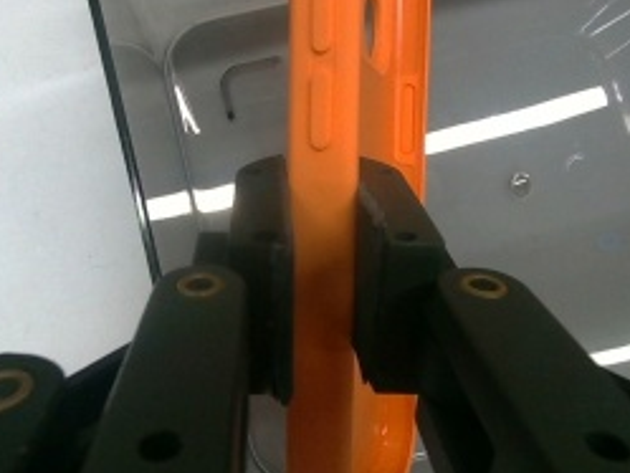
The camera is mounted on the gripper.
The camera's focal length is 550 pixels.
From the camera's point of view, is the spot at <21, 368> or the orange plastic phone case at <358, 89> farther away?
the orange plastic phone case at <358, 89>
